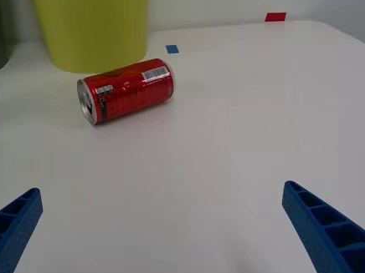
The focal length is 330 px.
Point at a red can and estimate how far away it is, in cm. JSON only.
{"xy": [124, 89], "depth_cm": 35.8}
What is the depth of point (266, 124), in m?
0.365
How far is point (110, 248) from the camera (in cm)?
23.5
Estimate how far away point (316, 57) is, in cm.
52.4
